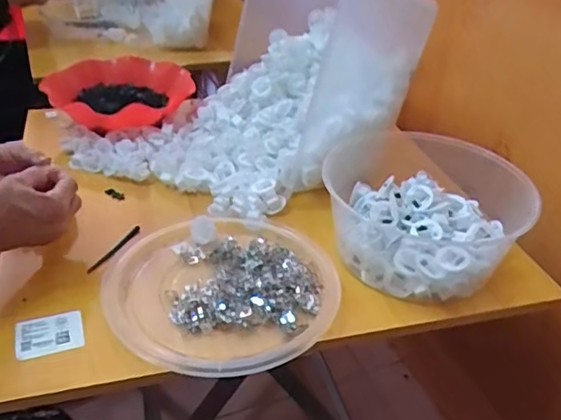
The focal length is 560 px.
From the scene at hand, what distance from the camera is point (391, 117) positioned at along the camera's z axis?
75.1cm

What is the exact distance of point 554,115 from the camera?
743 millimetres

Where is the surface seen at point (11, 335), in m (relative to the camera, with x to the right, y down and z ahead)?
(-0.258, 0.121, 0.538)

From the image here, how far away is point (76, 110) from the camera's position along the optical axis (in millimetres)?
819

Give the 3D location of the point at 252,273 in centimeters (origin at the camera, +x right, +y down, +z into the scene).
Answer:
(-3.0, 6.8, 60.5)

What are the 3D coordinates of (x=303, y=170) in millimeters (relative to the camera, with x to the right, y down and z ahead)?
(30, -52, 743)

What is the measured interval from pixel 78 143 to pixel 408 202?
0.474m

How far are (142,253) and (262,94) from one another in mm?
392

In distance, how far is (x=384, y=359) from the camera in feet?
3.764

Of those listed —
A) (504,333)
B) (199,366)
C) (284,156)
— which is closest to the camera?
(199,366)

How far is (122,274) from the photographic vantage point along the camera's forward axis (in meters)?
0.616

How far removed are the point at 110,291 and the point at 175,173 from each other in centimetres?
22.0

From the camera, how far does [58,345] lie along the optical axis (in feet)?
1.712

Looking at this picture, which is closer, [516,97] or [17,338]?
[17,338]

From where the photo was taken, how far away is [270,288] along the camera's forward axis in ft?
1.917

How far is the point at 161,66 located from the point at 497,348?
84.5 centimetres

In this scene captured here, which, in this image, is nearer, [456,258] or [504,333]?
[456,258]

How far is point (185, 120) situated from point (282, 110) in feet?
0.555

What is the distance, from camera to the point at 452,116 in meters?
0.970

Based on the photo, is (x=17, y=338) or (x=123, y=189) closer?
(x=17, y=338)

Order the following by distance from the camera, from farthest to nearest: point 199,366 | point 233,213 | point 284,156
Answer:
point 284,156 > point 233,213 > point 199,366

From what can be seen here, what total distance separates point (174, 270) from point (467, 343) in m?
0.720

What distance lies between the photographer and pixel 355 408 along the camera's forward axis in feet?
3.809
